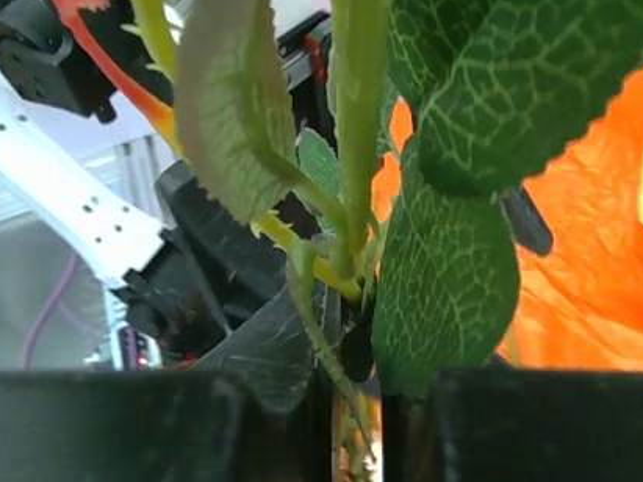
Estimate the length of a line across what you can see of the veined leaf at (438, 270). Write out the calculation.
Real size ≈ 1.8 cm
Opposite edges: (383, 262), (518, 282)
Size in the image = √((518 − 383)² + (282 − 262)²) = 136 px
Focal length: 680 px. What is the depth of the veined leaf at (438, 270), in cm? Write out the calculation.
Depth = focal length × real size / size in the image = 680 × 1.8 / 136 = 9.0 cm
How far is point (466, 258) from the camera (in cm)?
8.3
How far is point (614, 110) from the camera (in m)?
0.80
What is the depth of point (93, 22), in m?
0.29
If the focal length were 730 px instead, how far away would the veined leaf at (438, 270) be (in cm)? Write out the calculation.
Depth = focal length × real size / size in the image = 730 × 1.8 / 136 = 9.7 cm
